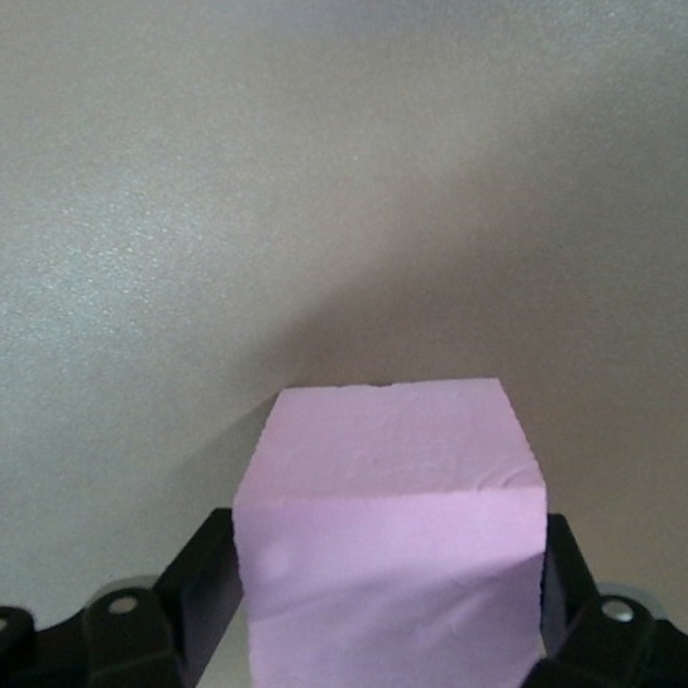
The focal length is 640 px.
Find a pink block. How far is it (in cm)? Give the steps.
Location: (387, 510)
Edge pixels: (237, 541), (544, 541)
Apparent size = 544 - 237 = 307 px
Real size: about 6.2 cm
Distance from the camera = focal length * real size / apparent size = 640 * 6.2 / 307 = 12.9 cm
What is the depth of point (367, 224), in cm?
17.1
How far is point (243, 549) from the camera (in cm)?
12.7
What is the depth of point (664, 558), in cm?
20.6
